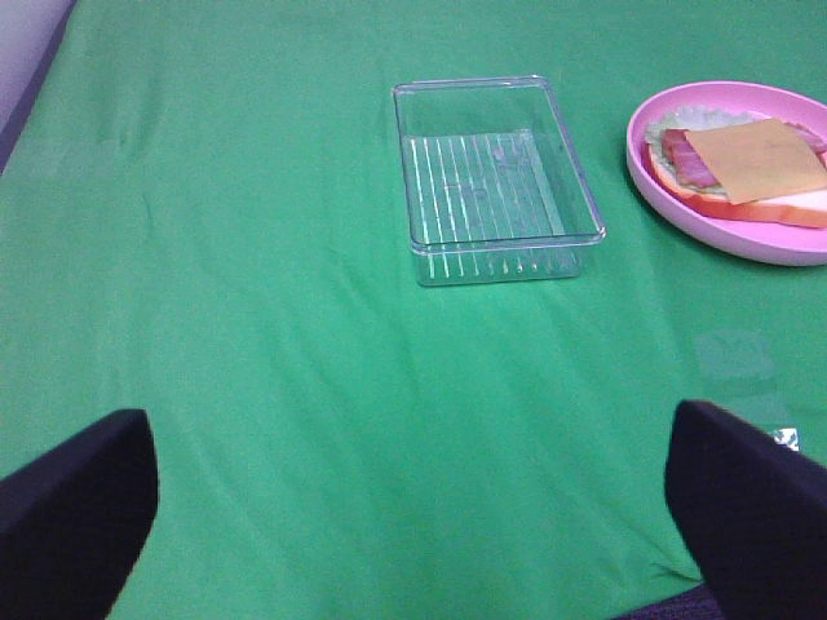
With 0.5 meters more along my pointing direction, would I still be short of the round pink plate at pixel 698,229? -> Nope.
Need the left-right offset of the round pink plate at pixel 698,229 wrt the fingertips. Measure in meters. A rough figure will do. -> Right 0.22 meters.
